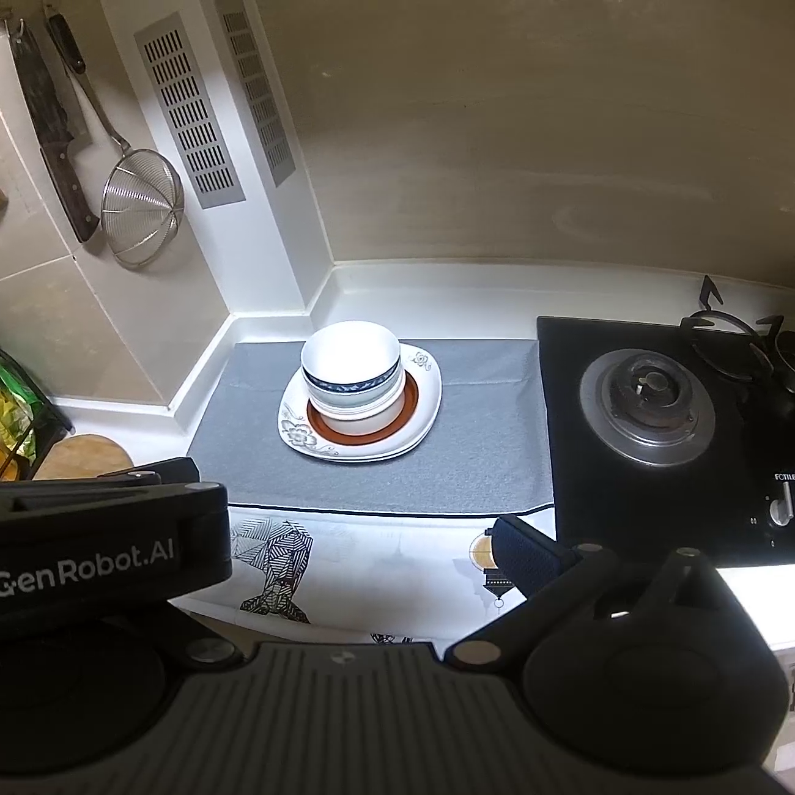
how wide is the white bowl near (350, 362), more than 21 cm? No.
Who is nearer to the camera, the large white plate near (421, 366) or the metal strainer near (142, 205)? metal strainer
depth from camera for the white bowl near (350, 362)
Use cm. 54.1
